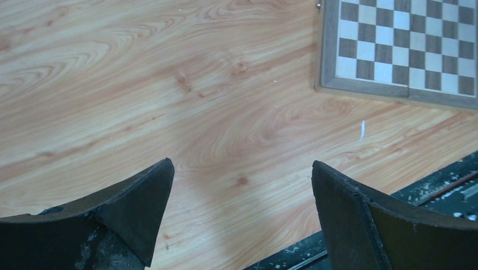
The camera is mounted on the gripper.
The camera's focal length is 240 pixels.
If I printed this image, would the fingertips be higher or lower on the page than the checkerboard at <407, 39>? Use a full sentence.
The fingertips are lower in the image.
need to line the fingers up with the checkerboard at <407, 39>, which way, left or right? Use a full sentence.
In the photo, the checkerboard at <407, 39> is found to the right of the gripper.
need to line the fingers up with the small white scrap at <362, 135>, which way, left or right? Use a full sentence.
In the photo, the small white scrap at <362, 135> is found to the right of the gripper.
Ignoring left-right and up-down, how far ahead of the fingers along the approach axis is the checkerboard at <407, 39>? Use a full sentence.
Only counting the approach direction, the checkerboard at <407, 39> is forward of the fingertip plane by 29cm.
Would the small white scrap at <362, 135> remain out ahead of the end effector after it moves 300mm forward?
No
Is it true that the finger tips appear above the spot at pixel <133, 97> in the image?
No.
